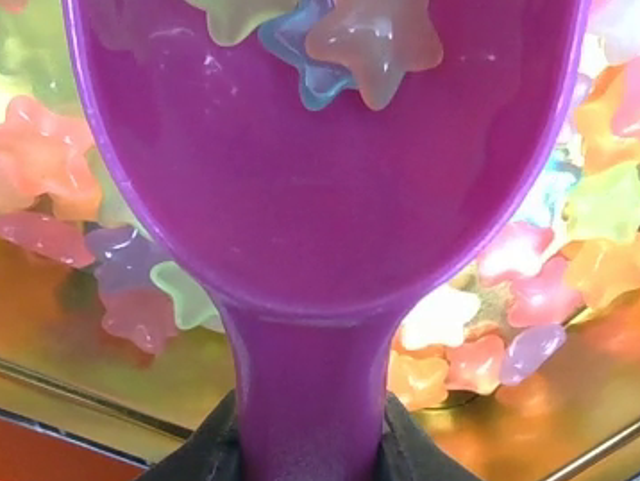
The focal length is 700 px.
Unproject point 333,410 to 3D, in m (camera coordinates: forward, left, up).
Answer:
(0.096, -0.002, -0.024)

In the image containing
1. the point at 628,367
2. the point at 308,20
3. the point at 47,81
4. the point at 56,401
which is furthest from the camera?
the point at 628,367

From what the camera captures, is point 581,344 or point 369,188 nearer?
point 369,188

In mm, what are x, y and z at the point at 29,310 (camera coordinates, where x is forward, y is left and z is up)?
(169, 70, -17)

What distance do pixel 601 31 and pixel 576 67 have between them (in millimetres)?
71

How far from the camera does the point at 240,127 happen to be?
0.086m

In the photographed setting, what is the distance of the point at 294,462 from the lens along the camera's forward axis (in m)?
0.100

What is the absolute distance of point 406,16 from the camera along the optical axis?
0.081m

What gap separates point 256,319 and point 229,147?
21 mm

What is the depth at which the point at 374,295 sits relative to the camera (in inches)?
3.37

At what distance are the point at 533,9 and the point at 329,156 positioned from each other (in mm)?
27

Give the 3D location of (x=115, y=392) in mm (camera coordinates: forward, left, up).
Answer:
(171, 51, -38)

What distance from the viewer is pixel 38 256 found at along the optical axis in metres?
0.174

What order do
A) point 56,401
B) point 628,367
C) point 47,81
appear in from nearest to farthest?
point 47,81, point 56,401, point 628,367

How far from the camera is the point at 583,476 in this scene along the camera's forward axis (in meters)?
0.175

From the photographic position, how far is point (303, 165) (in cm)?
8.6

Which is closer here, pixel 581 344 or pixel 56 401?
pixel 56 401

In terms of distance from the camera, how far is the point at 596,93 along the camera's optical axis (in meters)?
0.149

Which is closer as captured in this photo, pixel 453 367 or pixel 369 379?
pixel 369 379

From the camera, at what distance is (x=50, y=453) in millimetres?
151

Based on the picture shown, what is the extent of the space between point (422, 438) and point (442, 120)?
53mm

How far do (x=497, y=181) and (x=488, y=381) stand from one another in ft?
0.430
